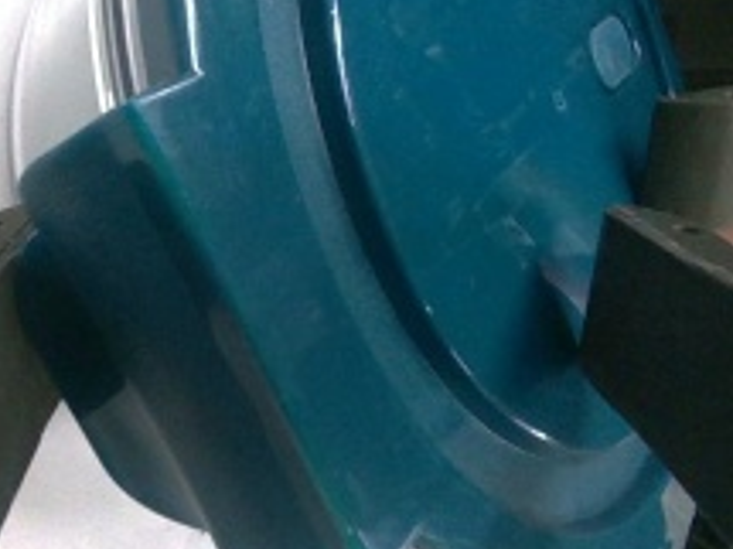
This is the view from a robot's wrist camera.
camera depth of the teal lid at [407, 199]	78 millimeters.
the surface at [693, 393] depth estimate	83 millimeters.
the surface at [646, 318] depth from viewpoint	89 millimeters.
Euclidean distance the teal lid at [407, 199] to the surface at [475, 260]	13 millimeters.
the surface at [359, 301] depth value	71 millimeters.
distance to the surface at [669, 179] minus distance to the surface at [475, 260]	35 millimeters.
nearer the camera, the surface at [683, 209] or the surface at [431, 427]	The surface at [431, 427].
d(the surface at [683, 209], the surface at [359, 301])	73 millimeters.
